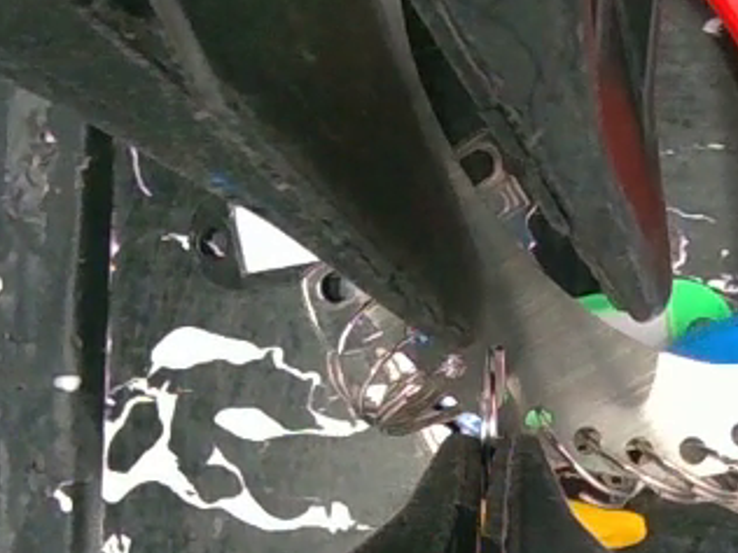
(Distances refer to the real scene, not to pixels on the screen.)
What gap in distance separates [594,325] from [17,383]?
146 mm

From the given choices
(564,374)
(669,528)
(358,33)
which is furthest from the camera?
(669,528)

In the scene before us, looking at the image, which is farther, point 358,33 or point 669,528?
point 669,528

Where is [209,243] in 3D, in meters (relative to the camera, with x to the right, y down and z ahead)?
(-0.032, -0.006, 0.221)

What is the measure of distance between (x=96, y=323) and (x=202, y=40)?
0.485ft

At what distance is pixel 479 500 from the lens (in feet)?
0.374

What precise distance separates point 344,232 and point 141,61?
1.21 inches

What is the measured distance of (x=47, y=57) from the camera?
3.76 inches

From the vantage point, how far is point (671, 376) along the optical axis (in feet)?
0.477

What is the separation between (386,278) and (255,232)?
0.089 metres

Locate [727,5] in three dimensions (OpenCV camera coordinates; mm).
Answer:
(60, -45, 164)

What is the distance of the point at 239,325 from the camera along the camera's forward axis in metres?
0.217

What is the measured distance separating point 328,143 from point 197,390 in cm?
11.7

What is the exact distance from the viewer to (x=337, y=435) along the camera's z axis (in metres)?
0.208

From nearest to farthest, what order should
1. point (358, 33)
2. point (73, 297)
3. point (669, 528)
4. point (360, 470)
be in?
point (358, 33) < point (669, 528) < point (360, 470) < point (73, 297)

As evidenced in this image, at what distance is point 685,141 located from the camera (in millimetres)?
182

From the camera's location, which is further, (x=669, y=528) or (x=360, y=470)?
(x=360, y=470)

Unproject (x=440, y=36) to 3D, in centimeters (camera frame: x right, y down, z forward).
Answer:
(0.7, -2.3, 9.7)

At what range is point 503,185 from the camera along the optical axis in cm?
14.9

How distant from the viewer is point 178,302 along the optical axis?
224 mm

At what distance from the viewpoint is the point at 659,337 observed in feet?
0.537

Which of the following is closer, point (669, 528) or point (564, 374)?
point (564, 374)
